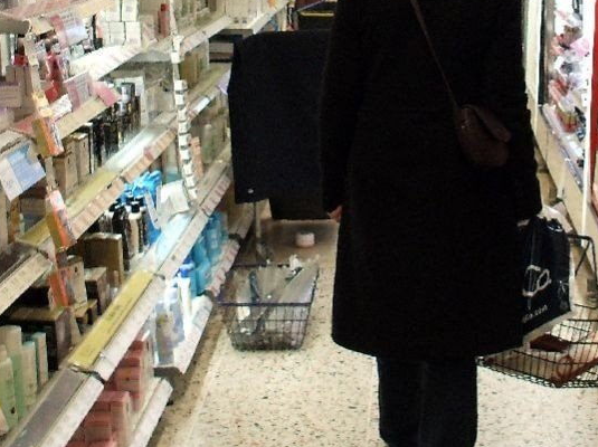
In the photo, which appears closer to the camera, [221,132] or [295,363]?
[295,363]

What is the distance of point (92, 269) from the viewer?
3.82 metres

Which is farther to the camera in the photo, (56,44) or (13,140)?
(56,44)

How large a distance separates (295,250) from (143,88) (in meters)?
1.75

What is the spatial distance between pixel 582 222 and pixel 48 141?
3151 mm

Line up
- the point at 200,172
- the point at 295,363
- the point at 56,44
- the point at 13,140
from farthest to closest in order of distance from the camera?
1. the point at 200,172
2. the point at 295,363
3. the point at 56,44
4. the point at 13,140

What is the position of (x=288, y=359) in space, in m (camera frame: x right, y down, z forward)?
(-0.04, 0.58, 4.82)

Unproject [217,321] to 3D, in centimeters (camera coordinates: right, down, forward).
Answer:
(-38, 46, 532)

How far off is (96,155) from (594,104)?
7.83 feet

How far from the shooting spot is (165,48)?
187 inches

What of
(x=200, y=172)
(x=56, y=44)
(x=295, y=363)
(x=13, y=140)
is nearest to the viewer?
(x=13, y=140)

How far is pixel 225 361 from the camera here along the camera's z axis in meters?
4.83

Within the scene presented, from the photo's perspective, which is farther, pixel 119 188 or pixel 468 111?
pixel 119 188

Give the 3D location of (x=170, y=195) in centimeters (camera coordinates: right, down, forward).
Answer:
(-56, -13, 488)

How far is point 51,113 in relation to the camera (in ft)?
10.2

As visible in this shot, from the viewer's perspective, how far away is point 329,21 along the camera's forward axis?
6974mm

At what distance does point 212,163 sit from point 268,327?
1309 millimetres

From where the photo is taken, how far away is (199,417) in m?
4.29

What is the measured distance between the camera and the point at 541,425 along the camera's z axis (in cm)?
409

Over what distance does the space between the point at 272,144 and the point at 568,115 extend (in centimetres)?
199

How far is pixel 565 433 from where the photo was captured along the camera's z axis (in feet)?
13.2

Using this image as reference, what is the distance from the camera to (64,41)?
3429 mm

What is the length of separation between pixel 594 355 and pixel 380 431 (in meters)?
0.76
